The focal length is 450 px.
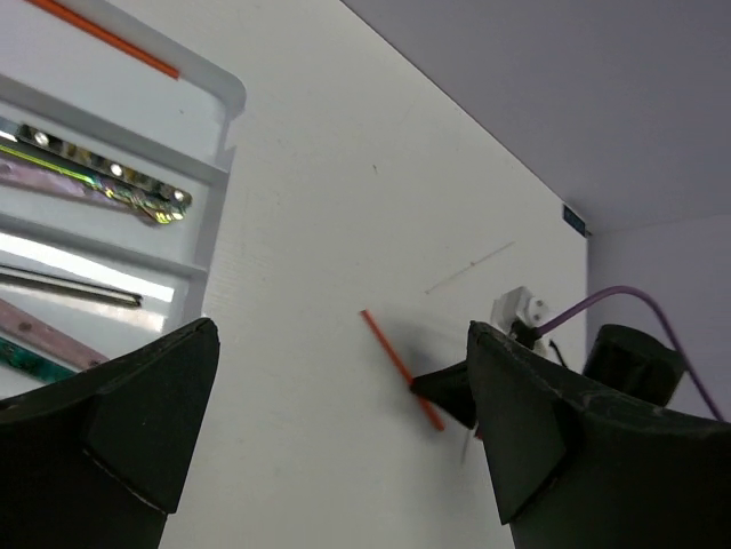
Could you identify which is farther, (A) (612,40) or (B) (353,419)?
(A) (612,40)

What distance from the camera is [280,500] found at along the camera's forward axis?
1.275 ft

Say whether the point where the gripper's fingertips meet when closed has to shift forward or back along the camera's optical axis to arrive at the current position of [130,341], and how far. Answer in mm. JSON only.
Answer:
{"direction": "forward", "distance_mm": 169}

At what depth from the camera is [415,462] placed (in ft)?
1.660

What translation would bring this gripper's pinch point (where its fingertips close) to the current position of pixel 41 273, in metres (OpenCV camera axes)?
(-0.196, -0.020, 0.134)

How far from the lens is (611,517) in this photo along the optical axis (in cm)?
6.6

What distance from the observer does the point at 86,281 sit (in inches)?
11.92

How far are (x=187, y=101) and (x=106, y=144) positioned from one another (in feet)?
0.255

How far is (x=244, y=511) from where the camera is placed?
36.7cm

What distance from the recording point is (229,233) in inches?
15.04

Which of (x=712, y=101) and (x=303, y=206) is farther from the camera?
(x=712, y=101)

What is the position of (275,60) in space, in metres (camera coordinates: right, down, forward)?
(-0.078, -0.211, 0.430)

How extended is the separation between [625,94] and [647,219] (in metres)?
0.387

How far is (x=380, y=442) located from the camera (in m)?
0.474

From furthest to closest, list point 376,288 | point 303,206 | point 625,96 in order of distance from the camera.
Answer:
point 625,96 → point 376,288 → point 303,206

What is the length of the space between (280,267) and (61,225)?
174 millimetres

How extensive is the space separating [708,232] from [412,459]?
716 millimetres

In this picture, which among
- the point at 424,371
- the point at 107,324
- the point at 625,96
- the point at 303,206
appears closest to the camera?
the point at 107,324

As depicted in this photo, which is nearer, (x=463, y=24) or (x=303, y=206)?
(x=303, y=206)

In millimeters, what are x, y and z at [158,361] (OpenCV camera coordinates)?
(-47, 20, 106)

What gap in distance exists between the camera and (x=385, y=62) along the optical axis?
0.538 meters

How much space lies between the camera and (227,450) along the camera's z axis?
362 millimetres

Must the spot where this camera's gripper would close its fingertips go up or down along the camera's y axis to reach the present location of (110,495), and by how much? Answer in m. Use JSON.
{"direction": "down", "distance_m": 0.026}

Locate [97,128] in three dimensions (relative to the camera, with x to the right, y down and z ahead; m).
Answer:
(-0.179, -0.104, 0.307)

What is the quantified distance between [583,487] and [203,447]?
334mm

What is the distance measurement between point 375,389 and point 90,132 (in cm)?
34.3

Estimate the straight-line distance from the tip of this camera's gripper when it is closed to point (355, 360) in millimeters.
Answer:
320
